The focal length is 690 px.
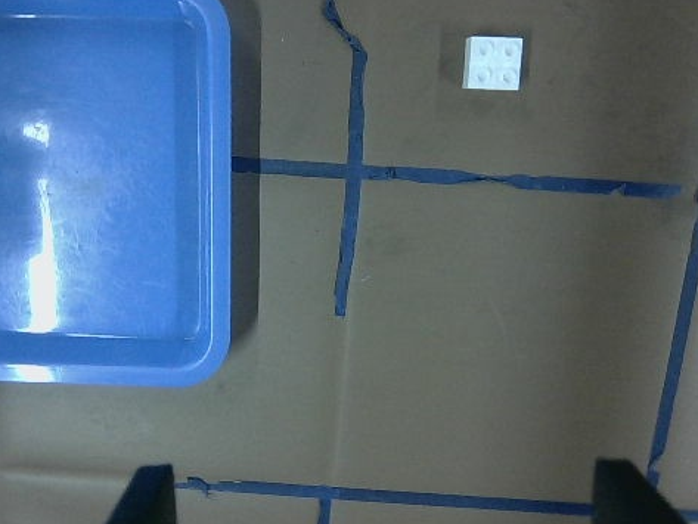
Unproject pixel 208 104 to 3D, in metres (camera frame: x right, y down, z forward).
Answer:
(-0.085, -0.096, 0.412)

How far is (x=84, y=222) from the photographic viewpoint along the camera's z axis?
0.461 metres

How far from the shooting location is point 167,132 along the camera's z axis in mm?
447

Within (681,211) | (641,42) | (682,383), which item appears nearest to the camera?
(641,42)

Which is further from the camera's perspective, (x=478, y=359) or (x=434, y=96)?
(x=478, y=359)

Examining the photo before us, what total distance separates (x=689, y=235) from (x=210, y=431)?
36.2cm

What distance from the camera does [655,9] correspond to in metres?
0.433

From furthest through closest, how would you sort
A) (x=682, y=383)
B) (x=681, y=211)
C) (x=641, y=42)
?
1. (x=682, y=383)
2. (x=681, y=211)
3. (x=641, y=42)

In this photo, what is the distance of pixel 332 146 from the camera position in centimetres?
45.2

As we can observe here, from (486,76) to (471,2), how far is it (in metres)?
0.050

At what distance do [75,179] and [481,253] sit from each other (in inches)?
10.97

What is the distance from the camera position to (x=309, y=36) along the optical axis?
17.06 inches

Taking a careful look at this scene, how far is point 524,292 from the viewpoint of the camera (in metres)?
0.480

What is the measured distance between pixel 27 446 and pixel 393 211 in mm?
319

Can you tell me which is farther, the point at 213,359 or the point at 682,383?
the point at 682,383

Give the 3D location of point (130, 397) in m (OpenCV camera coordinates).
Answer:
(-0.158, 0.098, 0.496)

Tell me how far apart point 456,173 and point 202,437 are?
263 mm

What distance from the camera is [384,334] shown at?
1.594ft

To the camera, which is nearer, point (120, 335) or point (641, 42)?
point (641, 42)

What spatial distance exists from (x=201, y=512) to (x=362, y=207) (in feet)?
0.857

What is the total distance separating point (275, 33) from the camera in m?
0.433

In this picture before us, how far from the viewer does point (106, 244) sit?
18.32 inches

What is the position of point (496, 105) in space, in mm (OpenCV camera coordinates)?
(96, -102, 447)
